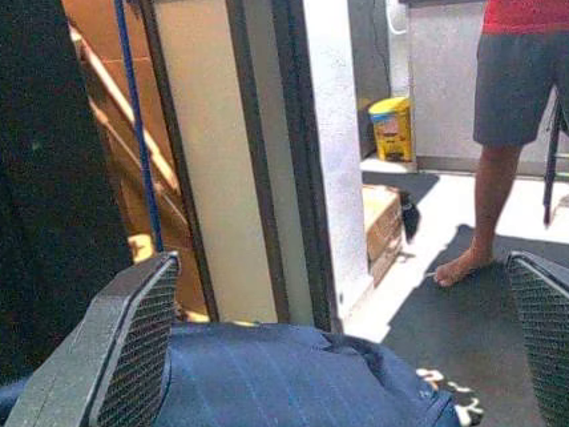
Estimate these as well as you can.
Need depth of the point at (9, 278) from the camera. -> 14.0 in
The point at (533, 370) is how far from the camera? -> 4.1 in
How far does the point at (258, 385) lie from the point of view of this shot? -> 8.4 in
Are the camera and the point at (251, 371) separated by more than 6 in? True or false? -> true
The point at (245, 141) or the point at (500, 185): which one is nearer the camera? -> the point at (245, 141)
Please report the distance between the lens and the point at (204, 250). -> 47.0 in
